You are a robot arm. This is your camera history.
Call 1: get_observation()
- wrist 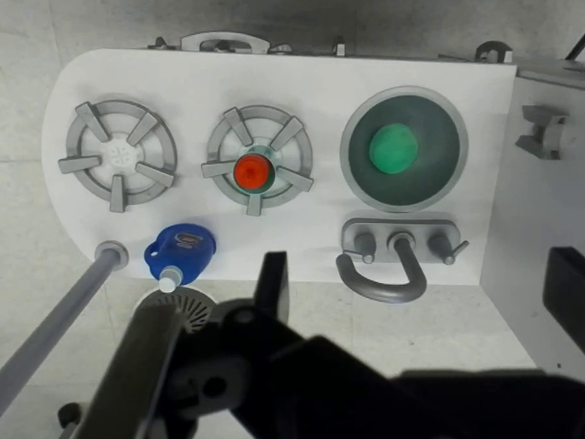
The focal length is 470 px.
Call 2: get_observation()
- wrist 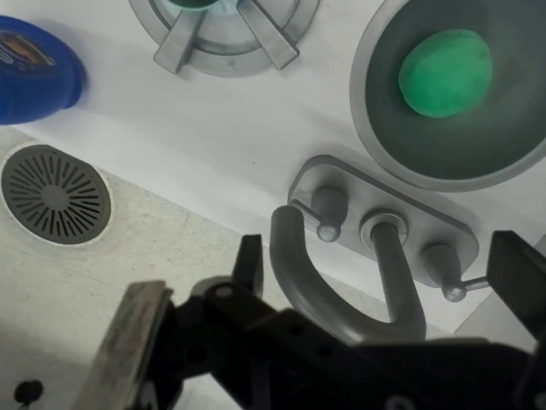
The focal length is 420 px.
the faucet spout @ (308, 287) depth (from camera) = 7.5 inches
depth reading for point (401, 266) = 10.5 inches
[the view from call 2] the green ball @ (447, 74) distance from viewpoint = 11.6 inches
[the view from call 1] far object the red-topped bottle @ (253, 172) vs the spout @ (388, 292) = the red-topped bottle
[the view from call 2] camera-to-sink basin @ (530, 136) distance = 11.8 inches
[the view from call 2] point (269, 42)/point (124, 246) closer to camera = point (269, 42)
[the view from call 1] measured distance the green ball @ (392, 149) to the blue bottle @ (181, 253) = 11.8 inches
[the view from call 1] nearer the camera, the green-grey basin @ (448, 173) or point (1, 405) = point (1, 405)
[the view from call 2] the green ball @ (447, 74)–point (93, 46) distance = 10.4 inches
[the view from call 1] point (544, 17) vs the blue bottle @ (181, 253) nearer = the blue bottle @ (181, 253)
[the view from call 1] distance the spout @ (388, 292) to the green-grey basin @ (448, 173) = 8.2 inches
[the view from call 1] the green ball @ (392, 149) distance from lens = 23.8 inches
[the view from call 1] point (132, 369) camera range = 3.9 inches
